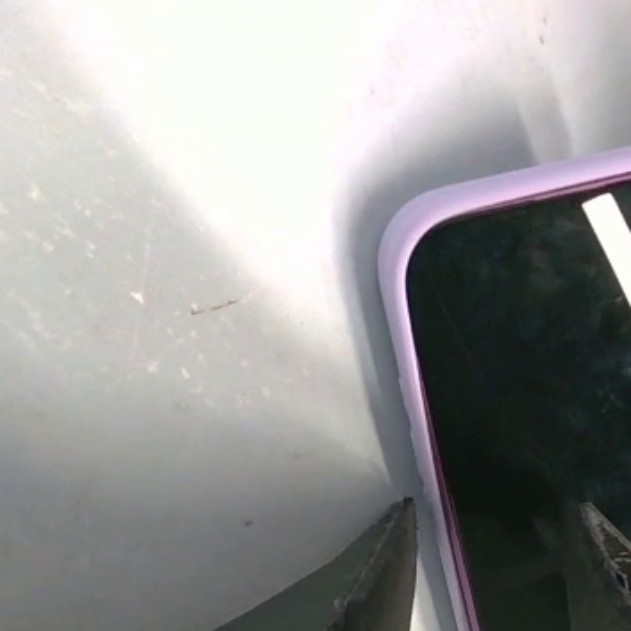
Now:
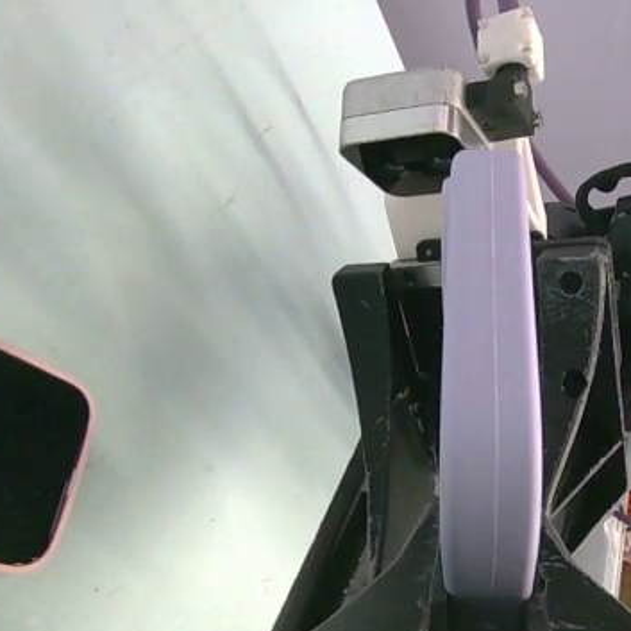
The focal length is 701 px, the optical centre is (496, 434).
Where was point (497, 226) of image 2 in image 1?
moved
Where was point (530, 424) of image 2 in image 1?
moved
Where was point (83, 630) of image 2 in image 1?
out of view
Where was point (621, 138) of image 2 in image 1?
out of view
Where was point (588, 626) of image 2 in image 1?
on the gripper
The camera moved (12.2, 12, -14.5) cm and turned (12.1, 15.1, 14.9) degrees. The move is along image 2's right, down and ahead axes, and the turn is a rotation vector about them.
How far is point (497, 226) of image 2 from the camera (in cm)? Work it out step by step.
In image 1: it moved, so can't triangulate
Depth by eye ≈ 10.0 cm
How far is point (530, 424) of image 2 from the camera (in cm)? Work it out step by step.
In image 1: it moved, so can't triangulate
Depth by eye ≈ 8.9 cm
